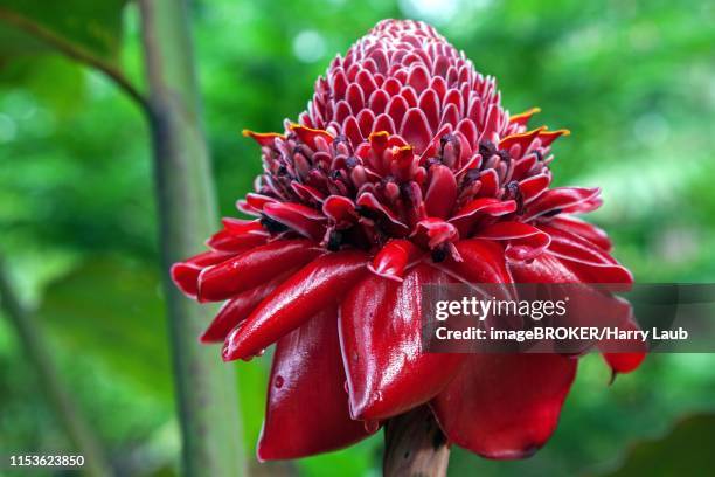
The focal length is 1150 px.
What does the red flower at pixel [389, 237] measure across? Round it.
roughly 5 in

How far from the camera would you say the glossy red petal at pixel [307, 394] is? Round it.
Close to 14 in.

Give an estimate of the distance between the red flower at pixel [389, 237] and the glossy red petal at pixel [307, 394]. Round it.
Somewhere around 2 in.

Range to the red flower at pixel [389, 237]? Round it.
Approximately 14 in.

